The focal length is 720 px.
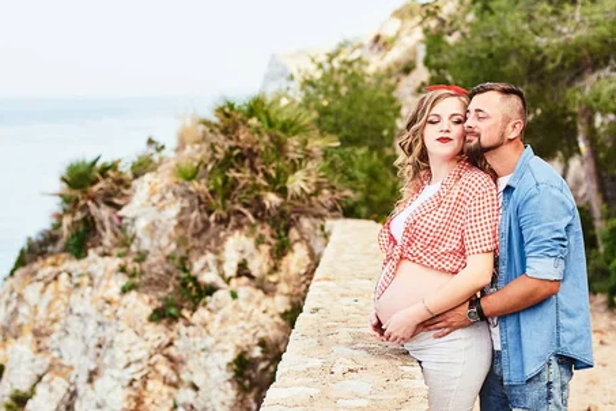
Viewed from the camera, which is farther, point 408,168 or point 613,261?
point 613,261

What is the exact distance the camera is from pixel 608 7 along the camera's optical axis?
11.2 metres

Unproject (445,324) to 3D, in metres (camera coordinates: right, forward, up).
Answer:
(0.66, 3.45, -0.57)

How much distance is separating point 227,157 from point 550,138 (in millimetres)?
6709

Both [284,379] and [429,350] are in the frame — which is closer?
[429,350]

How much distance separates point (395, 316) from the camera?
3.58 metres

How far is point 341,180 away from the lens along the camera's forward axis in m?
12.6

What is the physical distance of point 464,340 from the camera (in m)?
3.46

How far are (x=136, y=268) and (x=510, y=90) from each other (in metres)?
8.87

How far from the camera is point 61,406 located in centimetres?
1132

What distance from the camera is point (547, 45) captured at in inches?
460

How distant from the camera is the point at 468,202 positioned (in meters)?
3.35

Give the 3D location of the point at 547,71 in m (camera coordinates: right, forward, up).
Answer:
(4.29, 12.93, 2.40)

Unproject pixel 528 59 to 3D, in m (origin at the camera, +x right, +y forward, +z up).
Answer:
(3.81, 12.48, 2.53)

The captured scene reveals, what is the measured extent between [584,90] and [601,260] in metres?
2.85

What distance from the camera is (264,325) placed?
410 inches

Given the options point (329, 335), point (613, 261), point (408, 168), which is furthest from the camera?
point (613, 261)

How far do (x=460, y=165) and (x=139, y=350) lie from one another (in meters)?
8.12

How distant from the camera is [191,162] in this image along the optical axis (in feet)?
39.0

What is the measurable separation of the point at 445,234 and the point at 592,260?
10.00 m

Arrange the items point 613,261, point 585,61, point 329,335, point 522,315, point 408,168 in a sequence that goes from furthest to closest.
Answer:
point 585,61, point 613,261, point 329,335, point 408,168, point 522,315

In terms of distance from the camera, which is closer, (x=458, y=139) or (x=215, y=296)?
(x=458, y=139)

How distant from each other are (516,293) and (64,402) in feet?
32.2
